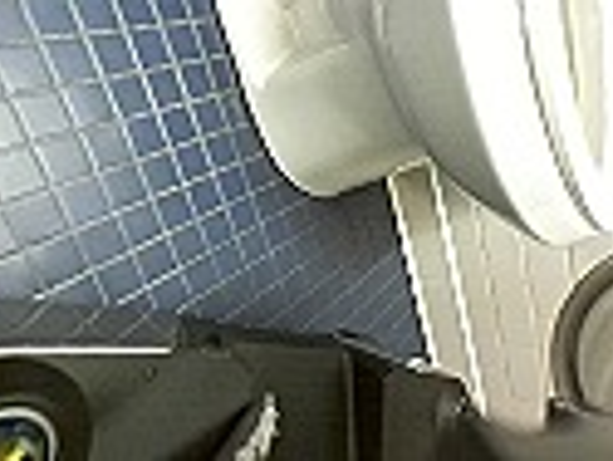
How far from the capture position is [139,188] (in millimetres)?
582

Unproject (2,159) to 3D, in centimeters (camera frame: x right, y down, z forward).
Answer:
(-32.3, -7.5, 48.1)

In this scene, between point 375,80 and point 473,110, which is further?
point 375,80

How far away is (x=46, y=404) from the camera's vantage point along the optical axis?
0.25 metres

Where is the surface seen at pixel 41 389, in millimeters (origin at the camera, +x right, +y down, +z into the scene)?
(-151, 91, 253)

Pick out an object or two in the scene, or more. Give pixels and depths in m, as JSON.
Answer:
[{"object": "floor", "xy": [76, 159], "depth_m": 0.530}]

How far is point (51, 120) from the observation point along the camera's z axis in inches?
20.25

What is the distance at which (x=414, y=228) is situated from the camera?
1.02m

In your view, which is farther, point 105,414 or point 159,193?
point 159,193

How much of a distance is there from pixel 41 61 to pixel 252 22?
29.8 centimetres

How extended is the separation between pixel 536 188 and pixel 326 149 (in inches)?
12.82

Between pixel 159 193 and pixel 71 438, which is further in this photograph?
pixel 159 193

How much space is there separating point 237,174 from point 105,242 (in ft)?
0.73

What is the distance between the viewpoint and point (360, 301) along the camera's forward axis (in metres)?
0.89

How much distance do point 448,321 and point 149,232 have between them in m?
0.76

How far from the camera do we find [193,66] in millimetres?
639

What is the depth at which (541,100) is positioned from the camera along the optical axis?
391 mm

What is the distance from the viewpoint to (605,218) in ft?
1.59
